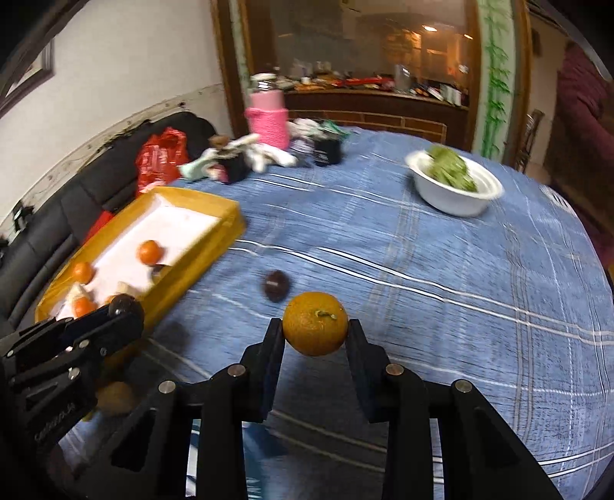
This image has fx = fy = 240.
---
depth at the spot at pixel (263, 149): 0.384 m
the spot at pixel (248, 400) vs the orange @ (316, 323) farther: the orange @ (316, 323)
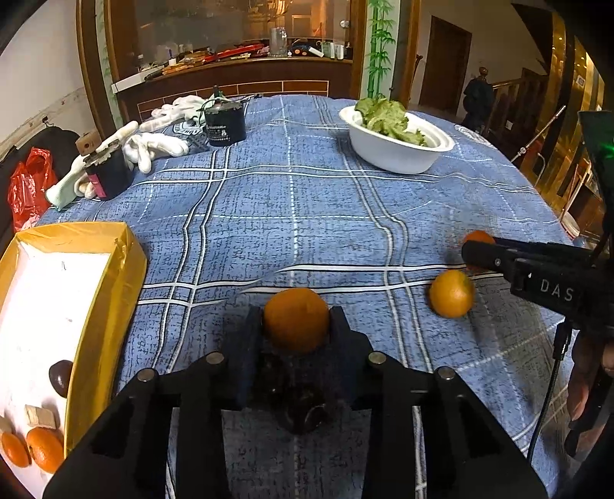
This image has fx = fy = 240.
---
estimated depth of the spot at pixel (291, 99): 0.404 m
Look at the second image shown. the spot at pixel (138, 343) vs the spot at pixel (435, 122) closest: the spot at pixel (138, 343)
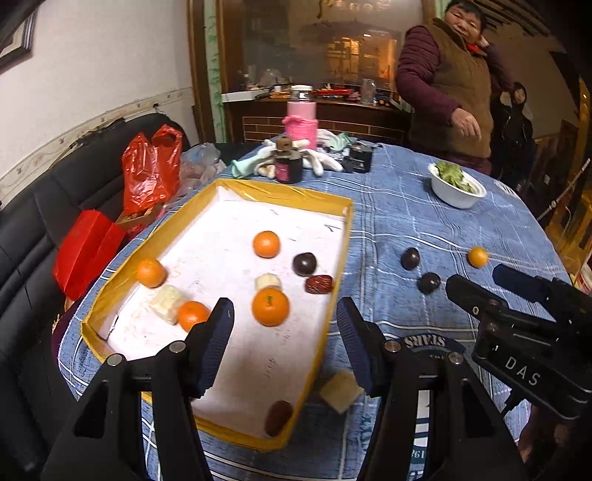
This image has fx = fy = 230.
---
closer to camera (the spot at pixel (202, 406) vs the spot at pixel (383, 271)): the spot at pixel (202, 406)
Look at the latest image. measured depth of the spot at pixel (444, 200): 0.389 m
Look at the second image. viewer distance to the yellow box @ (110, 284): 0.112 m
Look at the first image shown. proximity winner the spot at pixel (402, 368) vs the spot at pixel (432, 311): the spot at pixel (402, 368)
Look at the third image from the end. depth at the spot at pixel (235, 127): 1.439 m
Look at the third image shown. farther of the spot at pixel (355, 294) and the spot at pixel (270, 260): the spot at pixel (270, 260)
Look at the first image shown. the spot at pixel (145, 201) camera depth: 0.330 m
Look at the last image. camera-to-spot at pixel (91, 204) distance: 0.748 m
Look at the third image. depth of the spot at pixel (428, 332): 0.192 m
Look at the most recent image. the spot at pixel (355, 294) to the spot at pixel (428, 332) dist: 0.094 m
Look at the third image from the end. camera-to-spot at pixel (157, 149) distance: 0.715 m
